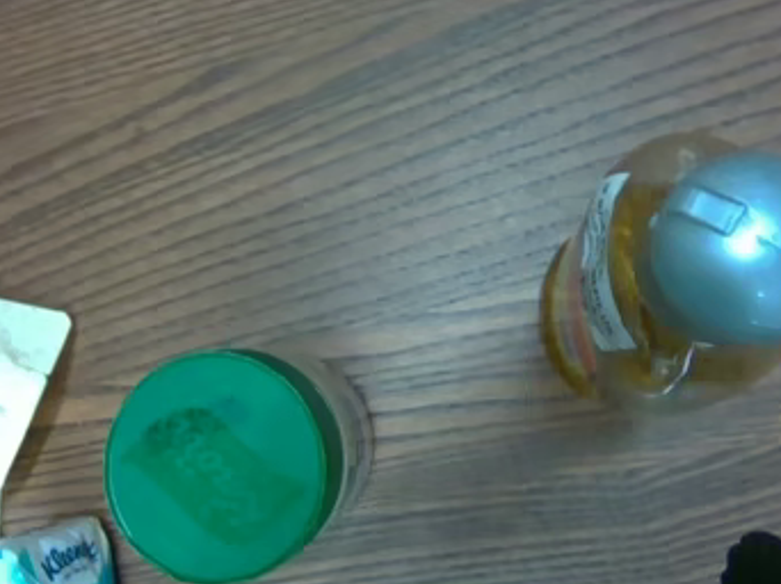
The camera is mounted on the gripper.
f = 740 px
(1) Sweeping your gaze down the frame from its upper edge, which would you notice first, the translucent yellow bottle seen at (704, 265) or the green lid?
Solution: The translucent yellow bottle.
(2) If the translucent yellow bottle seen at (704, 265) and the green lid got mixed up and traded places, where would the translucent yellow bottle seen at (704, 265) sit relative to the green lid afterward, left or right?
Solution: Left.
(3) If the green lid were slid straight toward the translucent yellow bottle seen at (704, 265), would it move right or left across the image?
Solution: Right.
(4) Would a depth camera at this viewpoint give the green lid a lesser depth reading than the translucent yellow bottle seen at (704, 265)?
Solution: No.
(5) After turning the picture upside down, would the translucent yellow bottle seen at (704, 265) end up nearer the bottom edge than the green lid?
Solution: Yes.
